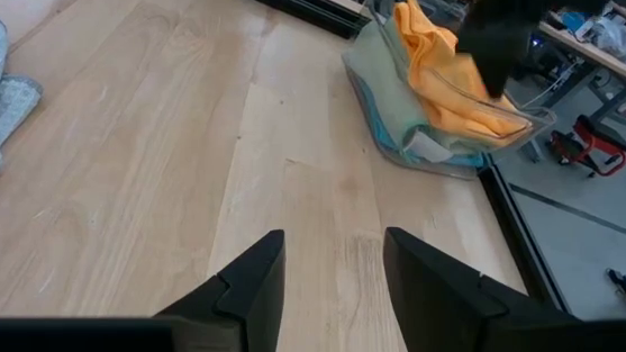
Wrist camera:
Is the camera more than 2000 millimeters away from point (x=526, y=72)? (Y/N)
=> Y
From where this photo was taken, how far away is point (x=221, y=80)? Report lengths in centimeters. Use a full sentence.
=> Relative to the camera, point (x=221, y=80) sits at a depth of 36.6 centimeters.
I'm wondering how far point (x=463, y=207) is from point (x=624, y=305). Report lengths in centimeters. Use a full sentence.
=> From point (x=624, y=305) to point (x=463, y=207) it is 226.9 centimeters.
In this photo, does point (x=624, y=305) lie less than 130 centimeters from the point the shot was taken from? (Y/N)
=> N
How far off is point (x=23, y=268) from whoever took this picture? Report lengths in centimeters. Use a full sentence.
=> Looking through the camera, point (x=23, y=268) is about 18.4 centimeters away.
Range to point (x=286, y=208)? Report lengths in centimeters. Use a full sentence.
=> The estimated depth of point (x=286, y=208) from the camera is 29.1 centimeters.
